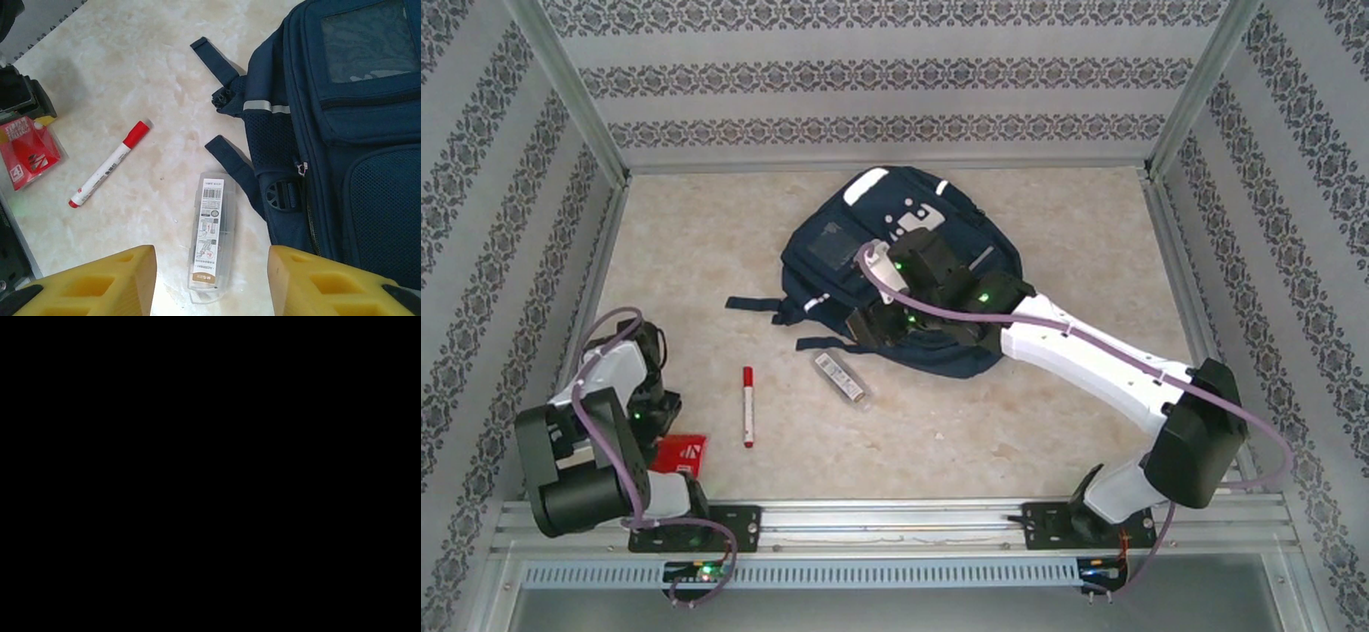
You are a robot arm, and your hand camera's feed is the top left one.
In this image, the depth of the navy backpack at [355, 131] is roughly 225 mm.
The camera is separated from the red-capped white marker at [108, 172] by 348 mm.
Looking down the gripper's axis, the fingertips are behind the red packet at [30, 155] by 276 mm.
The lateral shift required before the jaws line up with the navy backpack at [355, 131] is 127 mm to the right.
